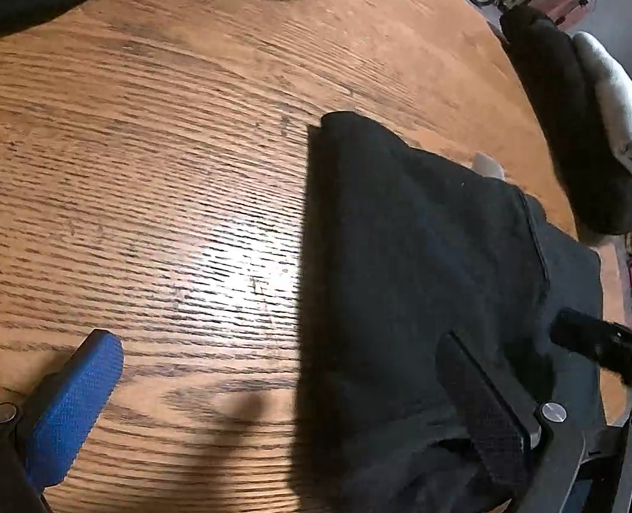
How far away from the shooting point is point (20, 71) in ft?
0.391

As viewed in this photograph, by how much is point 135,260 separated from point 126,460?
8.4 centimetres

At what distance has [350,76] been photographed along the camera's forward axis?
0.238 meters

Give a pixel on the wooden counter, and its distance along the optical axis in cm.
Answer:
[102, 174], 13.7 cm

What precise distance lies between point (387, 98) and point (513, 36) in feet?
1.426

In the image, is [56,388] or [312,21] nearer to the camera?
[56,388]

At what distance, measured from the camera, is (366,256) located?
169 mm

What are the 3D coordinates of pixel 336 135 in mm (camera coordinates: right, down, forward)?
(11, -64, 189)

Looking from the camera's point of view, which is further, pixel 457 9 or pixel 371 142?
pixel 457 9

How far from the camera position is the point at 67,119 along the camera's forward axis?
0.131 m

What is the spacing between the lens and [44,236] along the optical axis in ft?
0.388

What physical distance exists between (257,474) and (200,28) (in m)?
0.240

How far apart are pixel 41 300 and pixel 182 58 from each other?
143mm

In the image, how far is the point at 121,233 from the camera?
0.137 meters

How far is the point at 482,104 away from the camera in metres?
0.349

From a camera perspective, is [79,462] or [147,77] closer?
[79,462]

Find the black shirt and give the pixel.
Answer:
[427, 294]

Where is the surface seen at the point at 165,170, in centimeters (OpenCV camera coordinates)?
(-6.8, -3.8, 15.3)

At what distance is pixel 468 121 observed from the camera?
12.46 inches
